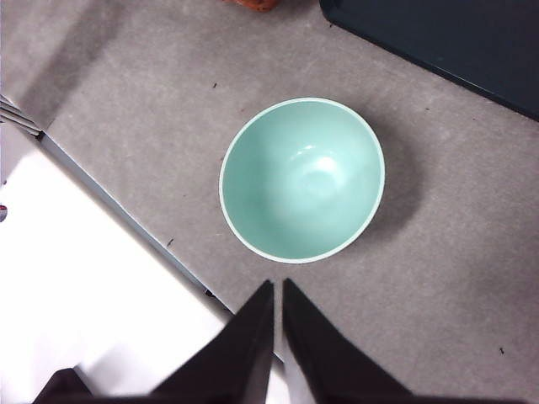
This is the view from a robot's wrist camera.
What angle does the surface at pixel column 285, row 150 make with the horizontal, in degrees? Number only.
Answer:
55
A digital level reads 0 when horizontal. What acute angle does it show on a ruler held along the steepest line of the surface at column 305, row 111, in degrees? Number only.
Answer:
74
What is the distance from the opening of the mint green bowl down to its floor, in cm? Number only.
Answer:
4.7
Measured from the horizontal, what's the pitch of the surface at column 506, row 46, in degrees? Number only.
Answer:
2
